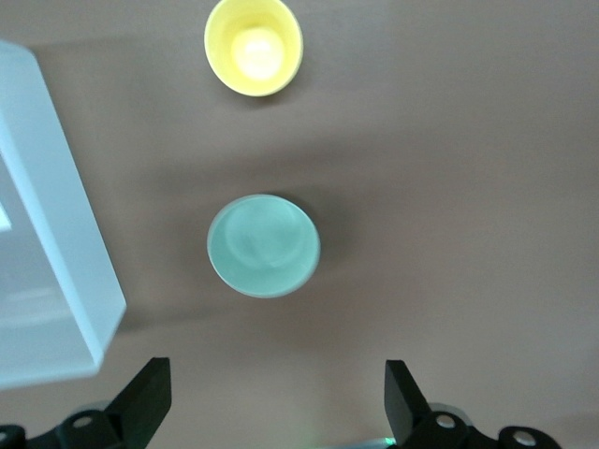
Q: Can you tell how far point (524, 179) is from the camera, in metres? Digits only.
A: 0.435
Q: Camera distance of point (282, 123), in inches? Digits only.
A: 15.5
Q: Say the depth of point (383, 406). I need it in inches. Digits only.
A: 22.2
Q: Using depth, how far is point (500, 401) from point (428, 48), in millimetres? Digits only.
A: 541
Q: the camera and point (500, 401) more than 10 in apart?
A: yes
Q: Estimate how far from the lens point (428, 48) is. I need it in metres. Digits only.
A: 0.373
